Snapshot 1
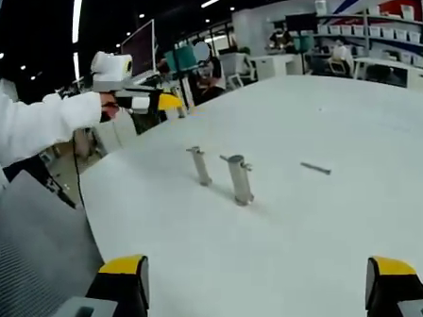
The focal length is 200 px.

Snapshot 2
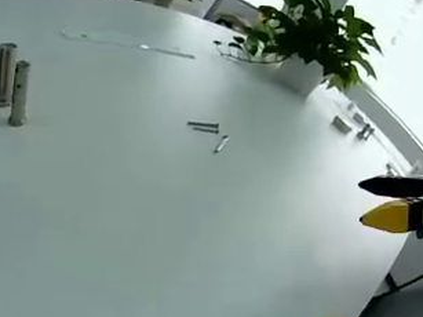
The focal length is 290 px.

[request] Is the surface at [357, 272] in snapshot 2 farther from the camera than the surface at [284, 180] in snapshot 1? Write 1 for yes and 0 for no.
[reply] 1
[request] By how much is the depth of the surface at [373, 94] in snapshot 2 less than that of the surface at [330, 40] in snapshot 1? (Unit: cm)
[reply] 156.2 centimeters
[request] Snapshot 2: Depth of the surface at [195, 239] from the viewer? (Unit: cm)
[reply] 23.4 centimeters
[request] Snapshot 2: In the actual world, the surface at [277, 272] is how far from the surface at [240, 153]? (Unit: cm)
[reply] 17.2 centimeters
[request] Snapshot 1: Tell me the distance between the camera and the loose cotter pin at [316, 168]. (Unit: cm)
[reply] 27.5 centimeters
